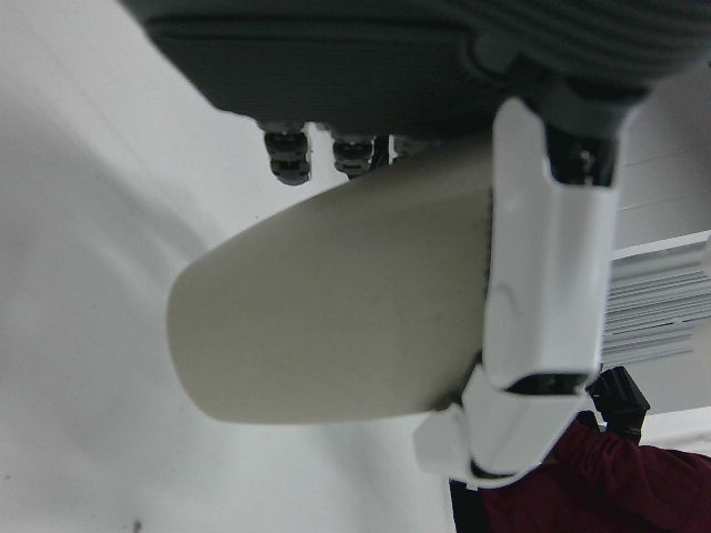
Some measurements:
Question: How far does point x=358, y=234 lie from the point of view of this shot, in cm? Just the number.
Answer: 11

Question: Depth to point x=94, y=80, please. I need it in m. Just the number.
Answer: 0.25

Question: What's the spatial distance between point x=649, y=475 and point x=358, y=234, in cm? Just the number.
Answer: 119

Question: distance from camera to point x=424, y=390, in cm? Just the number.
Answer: 11

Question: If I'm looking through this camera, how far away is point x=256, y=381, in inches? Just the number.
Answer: 5

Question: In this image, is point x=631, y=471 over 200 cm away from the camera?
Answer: No

